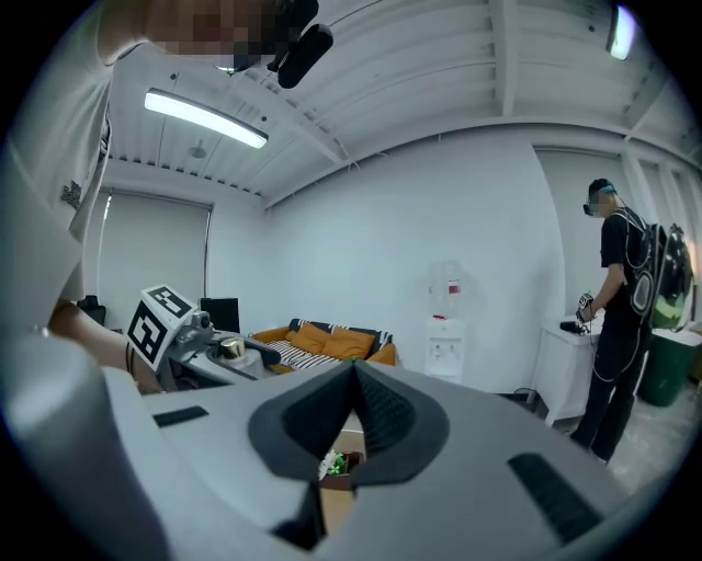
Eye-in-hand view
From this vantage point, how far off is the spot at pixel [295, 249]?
Around 262.9 centimetres.
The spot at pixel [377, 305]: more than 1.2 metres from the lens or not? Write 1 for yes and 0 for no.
1
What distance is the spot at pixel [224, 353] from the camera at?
Depth: 18.1 centimetres.
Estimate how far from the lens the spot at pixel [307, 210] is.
It's 250.5 centimetres away.
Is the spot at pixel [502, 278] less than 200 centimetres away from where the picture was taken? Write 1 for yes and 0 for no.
1
